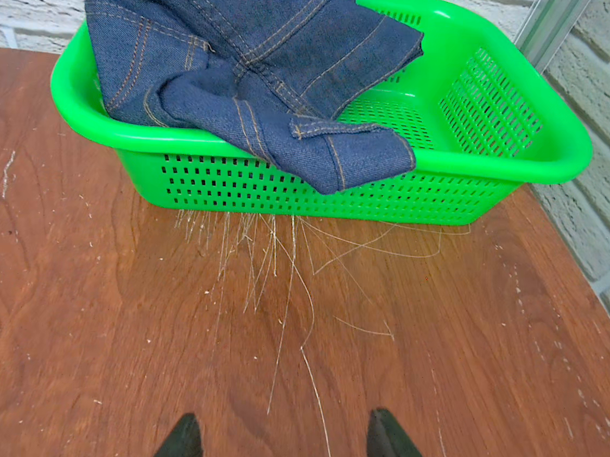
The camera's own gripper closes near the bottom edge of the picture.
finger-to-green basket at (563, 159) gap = 25.1 centimeters
